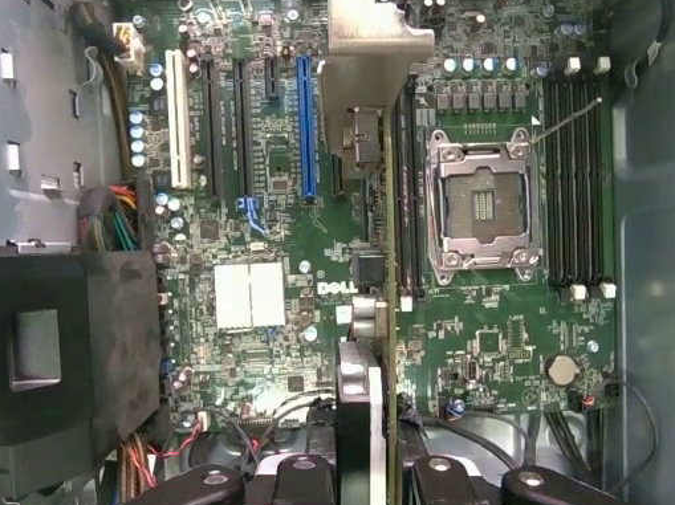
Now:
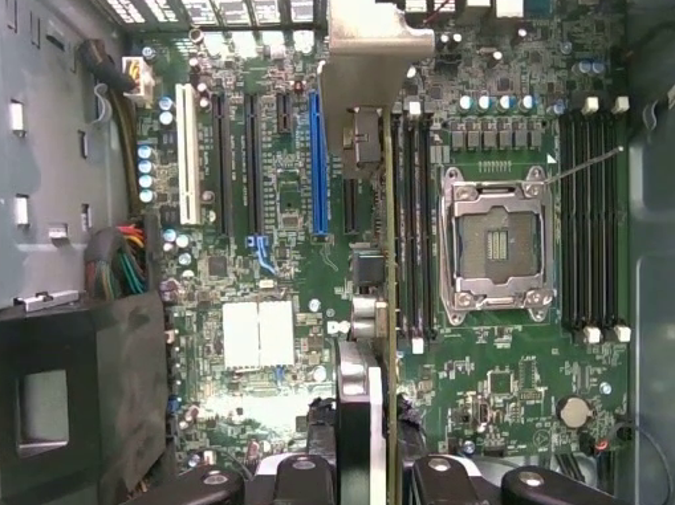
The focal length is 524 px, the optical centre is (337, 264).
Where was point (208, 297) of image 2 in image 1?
[200, 260]
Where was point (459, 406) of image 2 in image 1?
[448, 365]
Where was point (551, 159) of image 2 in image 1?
[535, 121]
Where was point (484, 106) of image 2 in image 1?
[469, 69]
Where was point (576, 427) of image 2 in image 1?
[564, 385]
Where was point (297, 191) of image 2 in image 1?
[286, 155]
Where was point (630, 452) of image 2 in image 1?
[618, 408]
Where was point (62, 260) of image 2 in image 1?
[55, 212]
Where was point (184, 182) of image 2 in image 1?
[175, 146]
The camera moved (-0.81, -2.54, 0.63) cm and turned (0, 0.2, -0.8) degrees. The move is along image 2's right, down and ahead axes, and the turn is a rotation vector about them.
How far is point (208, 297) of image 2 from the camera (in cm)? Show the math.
Match in image 1: (200, 260)
Lens distortion: small
Without the rotation = (200, 260) rotated by (0, -0.2, 0.8) degrees = (198, 258)
Disparity in y = 258 − 297 = -39 px
Pixels from centre = 258 − 264 = -6 px
Depth = (focal length × move down − pixels from centre × move ahead) / disparity = (524 × (-2.54) − (-6) × 0.63) / (-39) = (-1330.96 − (-3.78)) / (-39) = -1327.18 / (-39) = 34.0 cm
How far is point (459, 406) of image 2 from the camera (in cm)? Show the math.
Match in image 1: (448, 365)
Lens distortion: small
Without the rotation = (448, 365) rotated by (0, -0.2, 0.8) degrees = (445, 366)
Disparity in y = 366 − 406 = -40 px
Pixels from centre = 366 − 264 = 102 px
Depth = (focal length × move down − pixels from centre × move ahead) / disparity = (524 × (-2.54) − 102 × 0.63) / (-40) = (-1330.96 − 64.26) / (-40) = -1395.22 / (-40) = 34.9 cm
